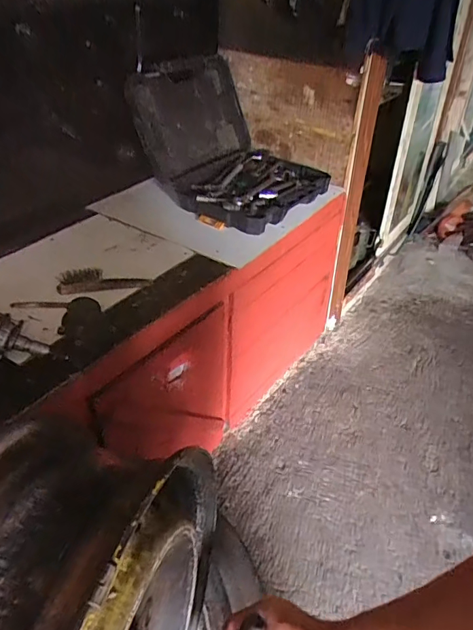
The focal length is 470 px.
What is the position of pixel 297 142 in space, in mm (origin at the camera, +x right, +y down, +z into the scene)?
(202, -574, 1561)

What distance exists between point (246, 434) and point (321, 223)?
29.02 inches

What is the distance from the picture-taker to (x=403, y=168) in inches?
82.40

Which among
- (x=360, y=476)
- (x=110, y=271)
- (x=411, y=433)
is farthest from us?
(x=411, y=433)

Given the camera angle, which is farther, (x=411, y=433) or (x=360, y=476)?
(x=411, y=433)

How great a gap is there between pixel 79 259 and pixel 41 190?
0.20m

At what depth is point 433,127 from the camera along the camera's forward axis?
2.27 m

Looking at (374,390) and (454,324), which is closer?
(374,390)

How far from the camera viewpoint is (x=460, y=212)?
2.51 metres

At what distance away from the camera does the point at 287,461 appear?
1.51 metres

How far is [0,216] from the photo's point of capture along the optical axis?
1.20 meters

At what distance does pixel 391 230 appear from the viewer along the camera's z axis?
2.35 meters

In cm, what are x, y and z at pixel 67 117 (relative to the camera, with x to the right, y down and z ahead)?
(-43.7, -51.0, 121.7)

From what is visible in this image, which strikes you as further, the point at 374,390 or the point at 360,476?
the point at 374,390

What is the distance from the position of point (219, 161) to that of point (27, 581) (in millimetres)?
1373

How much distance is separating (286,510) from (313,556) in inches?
5.78

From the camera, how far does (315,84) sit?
142.4 cm

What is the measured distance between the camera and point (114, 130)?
1.30 metres

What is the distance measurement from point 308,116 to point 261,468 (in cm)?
112.9

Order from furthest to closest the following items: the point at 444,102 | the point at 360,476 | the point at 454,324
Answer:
the point at 444,102 → the point at 454,324 → the point at 360,476

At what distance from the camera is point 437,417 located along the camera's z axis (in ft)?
5.49

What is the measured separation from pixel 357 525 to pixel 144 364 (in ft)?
2.67

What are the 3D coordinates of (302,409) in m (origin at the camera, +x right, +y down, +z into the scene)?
(0.234, 0.335, 1.664)
